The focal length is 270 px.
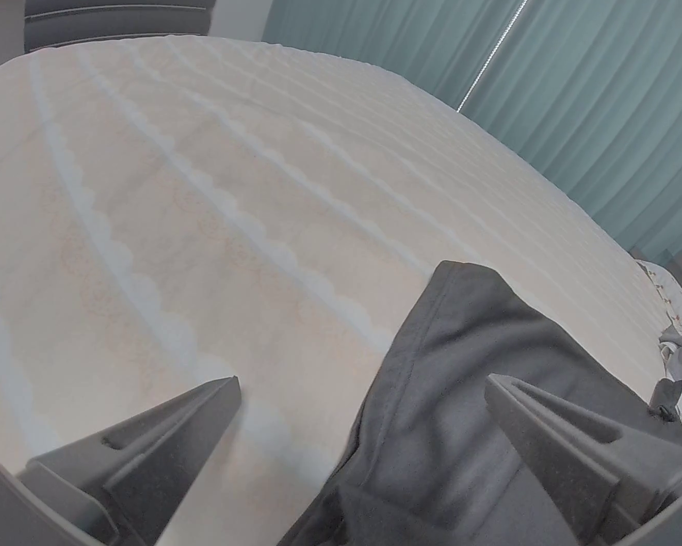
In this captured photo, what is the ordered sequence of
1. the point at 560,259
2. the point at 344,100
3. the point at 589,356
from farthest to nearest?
the point at 344,100, the point at 560,259, the point at 589,356

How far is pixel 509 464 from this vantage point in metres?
0.12

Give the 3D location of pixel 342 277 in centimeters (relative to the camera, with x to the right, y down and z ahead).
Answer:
(0.1, 0.3, 17.1)

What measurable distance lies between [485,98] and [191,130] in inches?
61.07

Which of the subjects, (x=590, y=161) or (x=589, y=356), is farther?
(x=590, y=161)

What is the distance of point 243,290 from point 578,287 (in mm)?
447

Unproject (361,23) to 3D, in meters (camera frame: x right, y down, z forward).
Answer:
(0.102, -1.566, 1.265)

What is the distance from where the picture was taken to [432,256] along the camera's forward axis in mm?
219

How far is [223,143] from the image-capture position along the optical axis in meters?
0.21

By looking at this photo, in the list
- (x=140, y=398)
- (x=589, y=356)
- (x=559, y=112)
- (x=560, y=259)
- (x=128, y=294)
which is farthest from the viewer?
(x=559, y=112)

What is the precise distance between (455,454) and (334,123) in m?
0.37

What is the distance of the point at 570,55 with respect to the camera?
2.509 ft

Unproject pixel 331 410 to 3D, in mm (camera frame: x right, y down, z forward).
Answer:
(-5, 65, 119)

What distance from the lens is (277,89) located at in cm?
35.3

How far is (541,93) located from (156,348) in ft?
5.53

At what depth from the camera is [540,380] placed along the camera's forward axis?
16.6cm

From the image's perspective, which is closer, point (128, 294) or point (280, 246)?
point (128, 294)

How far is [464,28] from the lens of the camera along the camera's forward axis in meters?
0.98

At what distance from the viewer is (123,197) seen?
0.470 feet

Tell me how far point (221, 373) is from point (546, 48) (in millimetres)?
1714

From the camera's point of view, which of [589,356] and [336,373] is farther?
[589,356]

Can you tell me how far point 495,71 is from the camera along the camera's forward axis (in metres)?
1.04

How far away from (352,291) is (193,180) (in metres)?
0.14
